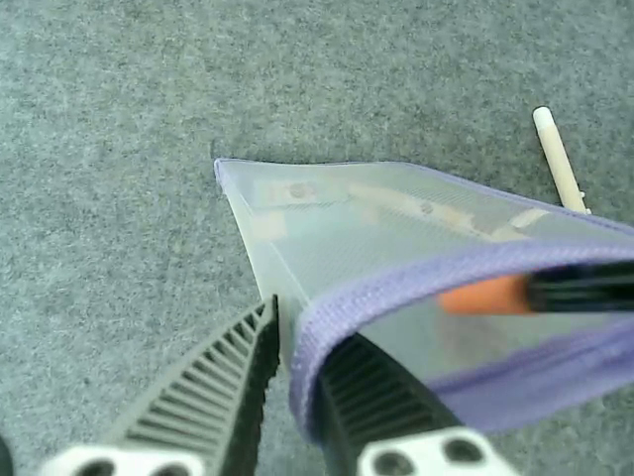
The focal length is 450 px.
- farther one between point 260,320 and the grey tabletop located at 118,119: grey tabletop located at 118,119
- the white stick located at 558,158 to the grey tabletop located at 118,119 dist (inches): 11.7
- 3D distance between point 480,141 and point 72,195 (inches): 10.9
